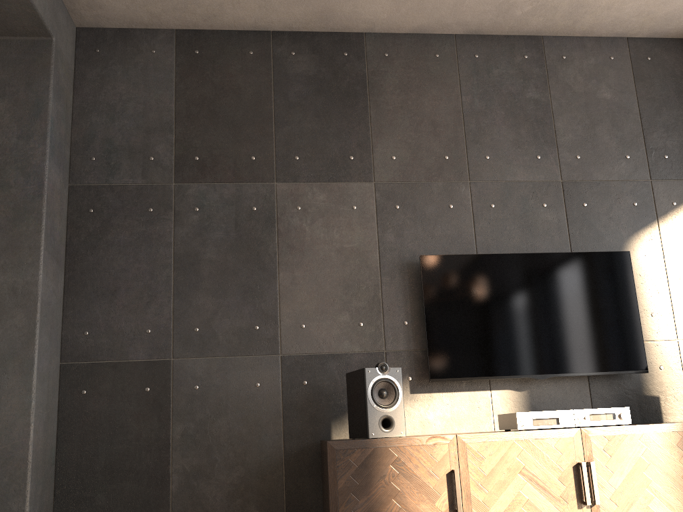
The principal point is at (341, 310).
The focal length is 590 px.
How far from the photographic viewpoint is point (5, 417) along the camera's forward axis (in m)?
2.77

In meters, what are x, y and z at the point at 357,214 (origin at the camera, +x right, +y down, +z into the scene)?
(0.10, -0.56, 3.46)

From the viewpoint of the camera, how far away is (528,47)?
12.5 ft

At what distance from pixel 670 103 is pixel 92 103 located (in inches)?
142

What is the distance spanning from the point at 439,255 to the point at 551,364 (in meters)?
0.88

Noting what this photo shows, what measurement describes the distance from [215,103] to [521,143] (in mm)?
1894

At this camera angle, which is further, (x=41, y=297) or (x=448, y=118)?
(x=448, y=118)

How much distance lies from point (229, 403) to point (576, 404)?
6.39ft

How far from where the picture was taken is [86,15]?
11.4 ft

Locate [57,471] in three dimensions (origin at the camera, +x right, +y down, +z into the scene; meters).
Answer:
(-1.46, 0.83, 3.02)

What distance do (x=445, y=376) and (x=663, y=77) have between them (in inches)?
98.9

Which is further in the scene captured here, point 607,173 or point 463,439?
point 607,173

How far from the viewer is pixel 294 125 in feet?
11.6

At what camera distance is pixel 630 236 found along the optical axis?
3.60 meters

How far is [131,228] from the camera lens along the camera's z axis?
10.9ft

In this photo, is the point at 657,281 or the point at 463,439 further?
the point at 657,281

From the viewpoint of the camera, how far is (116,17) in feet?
11.4

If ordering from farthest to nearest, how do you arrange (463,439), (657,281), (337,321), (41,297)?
(657,281)
(337,321)
(41,297)
(463,439)

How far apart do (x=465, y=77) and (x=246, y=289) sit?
193 cm

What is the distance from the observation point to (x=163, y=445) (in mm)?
3094

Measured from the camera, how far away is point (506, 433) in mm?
2746

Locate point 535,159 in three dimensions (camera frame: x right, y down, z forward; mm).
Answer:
(1204, -931, 3646)

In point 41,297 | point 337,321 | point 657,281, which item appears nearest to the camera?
point 41,297
